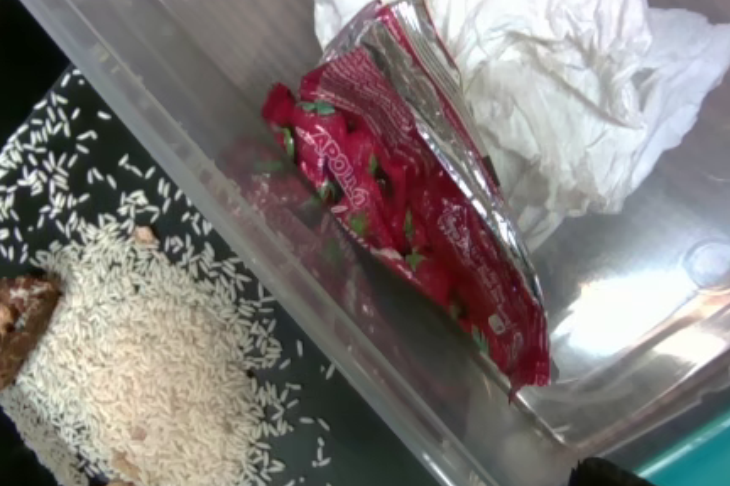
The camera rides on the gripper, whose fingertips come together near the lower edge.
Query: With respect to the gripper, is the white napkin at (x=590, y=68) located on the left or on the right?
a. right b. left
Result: a.
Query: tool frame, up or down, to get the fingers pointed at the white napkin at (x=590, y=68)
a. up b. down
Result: a.
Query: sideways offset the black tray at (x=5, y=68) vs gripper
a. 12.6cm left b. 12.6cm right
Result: a.
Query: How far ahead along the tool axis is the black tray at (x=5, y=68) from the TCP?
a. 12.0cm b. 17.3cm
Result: b.
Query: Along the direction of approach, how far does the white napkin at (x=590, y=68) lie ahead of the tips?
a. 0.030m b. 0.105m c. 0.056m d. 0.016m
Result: b.
